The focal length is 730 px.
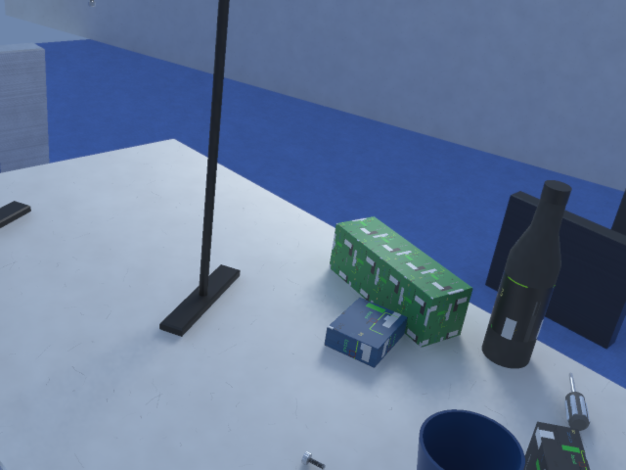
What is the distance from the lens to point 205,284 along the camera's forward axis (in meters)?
0.906

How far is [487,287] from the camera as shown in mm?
2825

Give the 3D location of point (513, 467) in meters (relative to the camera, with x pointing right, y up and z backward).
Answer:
(0.172, -0.199, -0.623)

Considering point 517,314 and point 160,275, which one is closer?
point 517,314

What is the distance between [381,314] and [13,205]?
56.3 cm

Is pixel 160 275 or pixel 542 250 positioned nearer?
pixel 542 250

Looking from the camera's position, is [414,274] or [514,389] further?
[414,274]

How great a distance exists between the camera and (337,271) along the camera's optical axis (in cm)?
102.3

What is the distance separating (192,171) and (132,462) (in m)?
0.683

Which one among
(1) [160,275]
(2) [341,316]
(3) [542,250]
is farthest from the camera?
(1) [160,275]

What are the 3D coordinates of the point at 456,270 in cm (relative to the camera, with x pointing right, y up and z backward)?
(57.4, -14.3, -291.0)

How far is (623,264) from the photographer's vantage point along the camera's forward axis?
2.423 m

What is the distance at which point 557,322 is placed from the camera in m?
2.654

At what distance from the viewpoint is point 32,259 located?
0.958 meters

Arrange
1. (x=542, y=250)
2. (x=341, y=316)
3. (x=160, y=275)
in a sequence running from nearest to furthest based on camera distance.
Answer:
(x=542, y=250), (x=341, y=316), (x=160, y=275)

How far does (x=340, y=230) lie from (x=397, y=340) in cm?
18.3

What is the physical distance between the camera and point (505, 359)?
2.886ft

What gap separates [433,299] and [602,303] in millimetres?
1863

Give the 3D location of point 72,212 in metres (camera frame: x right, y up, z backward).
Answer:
(-0.359, 0.033, -1.086)

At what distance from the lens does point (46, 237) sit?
1.013 metres

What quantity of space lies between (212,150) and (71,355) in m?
0.275

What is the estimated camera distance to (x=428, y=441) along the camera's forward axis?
64.9cm

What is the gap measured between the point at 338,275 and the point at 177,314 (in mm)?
253
